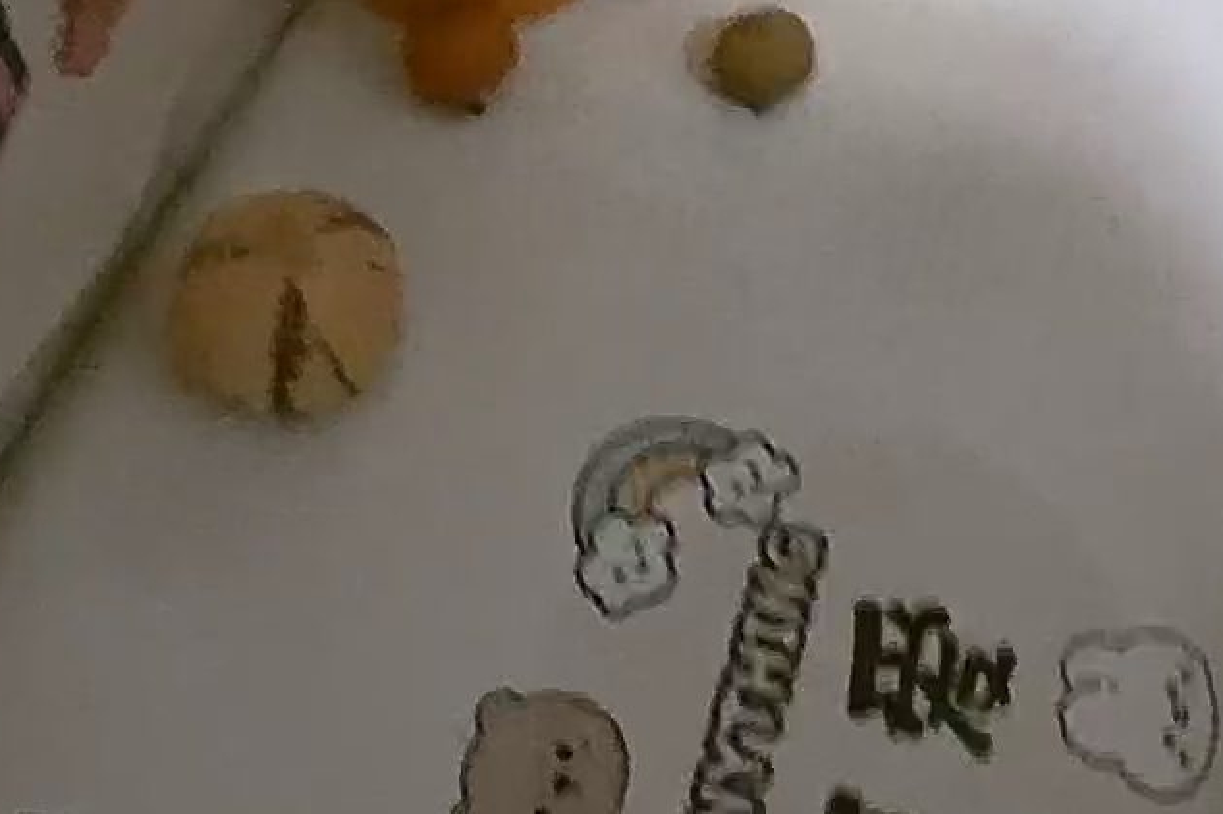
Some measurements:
Query: How wide must the gripper open to fit around the striped tan fruit at (286,301)? Report lengths in cm. Tell me briefly.
Result: About 5.0 centimetres across.
Query: Depth of the striped tan fruit at (286,301) from the viewer? Report lengths in cm. Tell me briefly.
Result: 29.2 centimetres or so.
